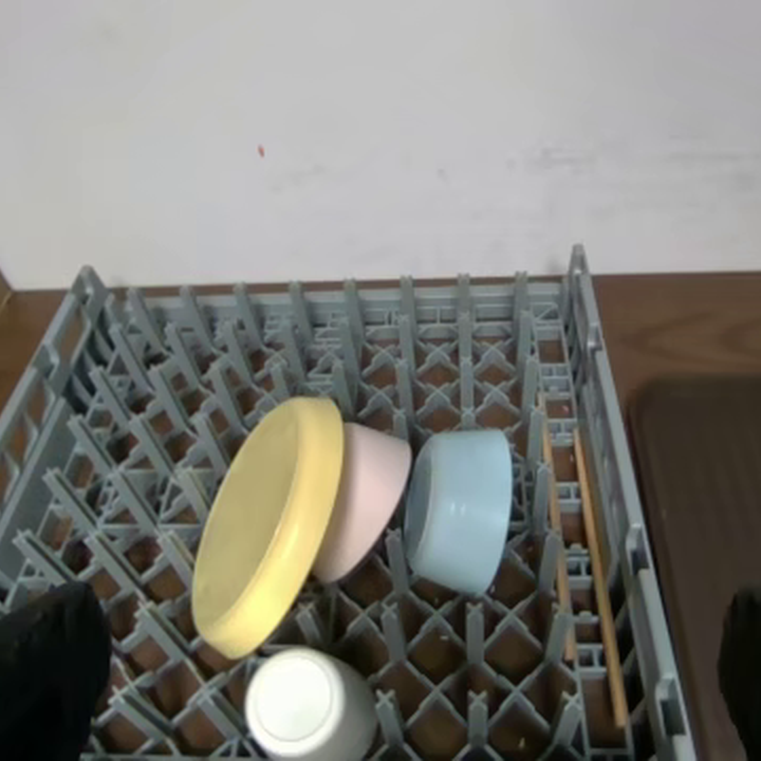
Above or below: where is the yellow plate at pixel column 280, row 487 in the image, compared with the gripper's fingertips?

Above.

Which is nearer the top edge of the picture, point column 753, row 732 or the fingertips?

The fingertips.

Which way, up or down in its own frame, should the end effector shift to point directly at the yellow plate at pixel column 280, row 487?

Down.

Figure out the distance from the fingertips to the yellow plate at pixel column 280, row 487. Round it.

~35 cm.

